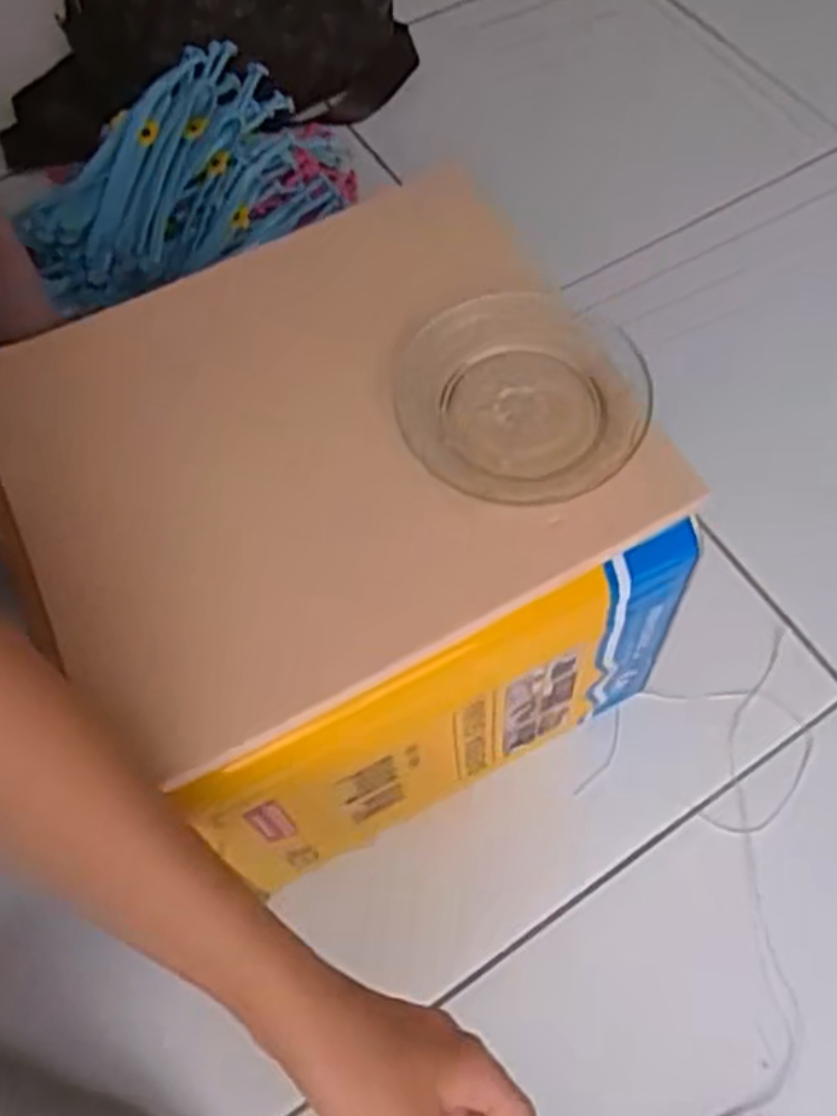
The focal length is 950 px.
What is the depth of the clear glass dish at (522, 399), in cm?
44.4
